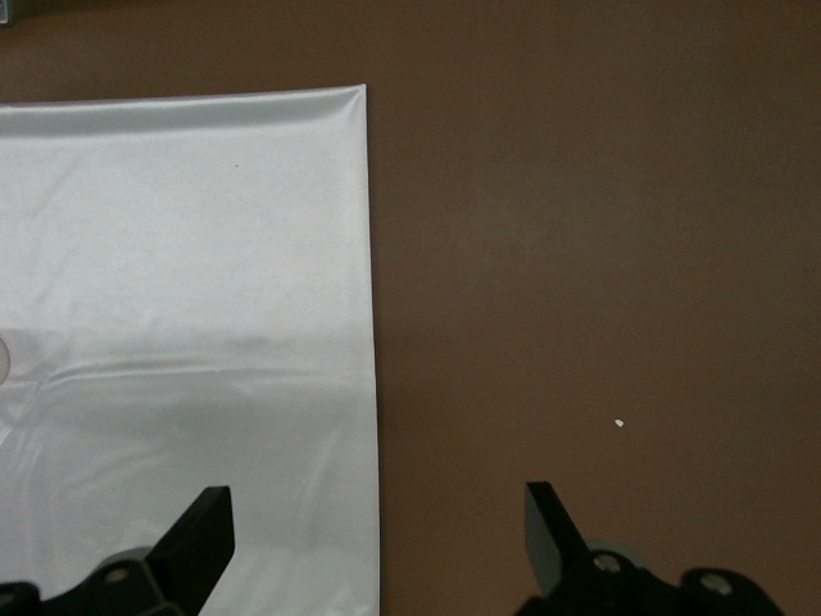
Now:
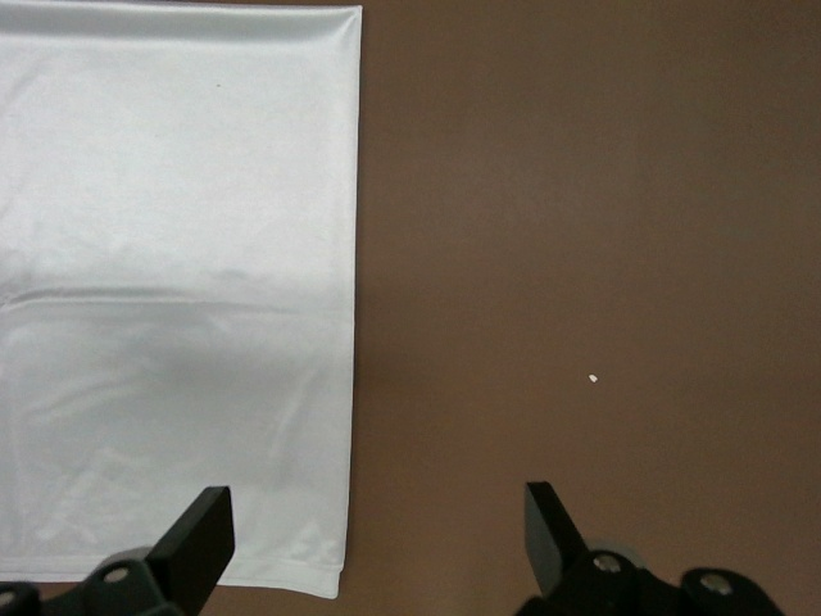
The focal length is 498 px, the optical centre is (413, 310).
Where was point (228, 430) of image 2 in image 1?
[258, 495]
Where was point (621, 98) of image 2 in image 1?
[619, 147]
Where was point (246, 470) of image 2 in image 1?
[277, 535]
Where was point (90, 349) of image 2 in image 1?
[123, 422]
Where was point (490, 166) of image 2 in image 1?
[498, 221]
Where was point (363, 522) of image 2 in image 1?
[396, 585]
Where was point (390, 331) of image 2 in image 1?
[411, 388]
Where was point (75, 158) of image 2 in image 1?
[107, 242]
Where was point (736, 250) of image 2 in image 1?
[752, 285]
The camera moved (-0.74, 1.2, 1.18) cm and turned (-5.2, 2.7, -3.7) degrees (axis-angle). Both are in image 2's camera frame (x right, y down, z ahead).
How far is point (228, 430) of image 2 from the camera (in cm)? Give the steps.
In image 1: (258, 495)
Lens distortion: small
Corrected for the turn = (258, 495) rotated by (5.2, -2.7, 3.7) degrees = (227, 437)
Parallax in y = 437 − 430 = 7 px, too small to triangulate
Depth by eye ≈ 61.1 cm
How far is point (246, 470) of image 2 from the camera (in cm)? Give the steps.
In image 1: (277, 535)
Lens distortion: small
Corrected for the turn = (277, 535) rotated by (5.2, -2.7, 3.7) degrees = (244, 476)
Parallax in y = 476 − 470 = 6 px, too small to triangulate
Depth by eye ≈ 61.9 cm
